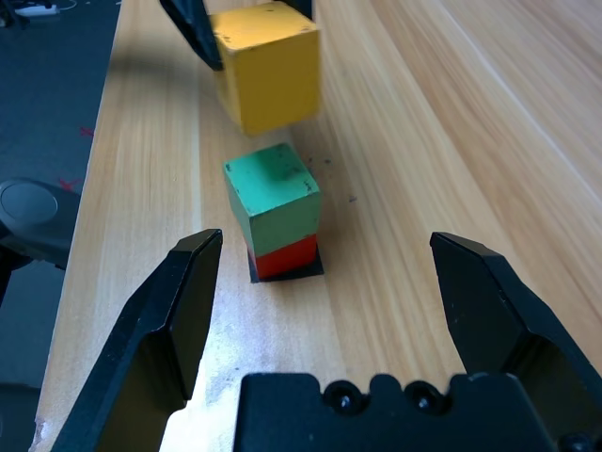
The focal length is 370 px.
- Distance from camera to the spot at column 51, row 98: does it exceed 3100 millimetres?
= no
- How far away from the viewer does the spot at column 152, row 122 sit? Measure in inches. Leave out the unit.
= 12.9
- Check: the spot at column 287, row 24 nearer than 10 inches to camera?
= yes
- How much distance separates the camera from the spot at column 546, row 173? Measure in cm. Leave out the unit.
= 29.4
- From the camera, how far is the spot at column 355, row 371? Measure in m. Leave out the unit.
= 0.205
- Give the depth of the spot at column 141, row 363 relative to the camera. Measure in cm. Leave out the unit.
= 7.6
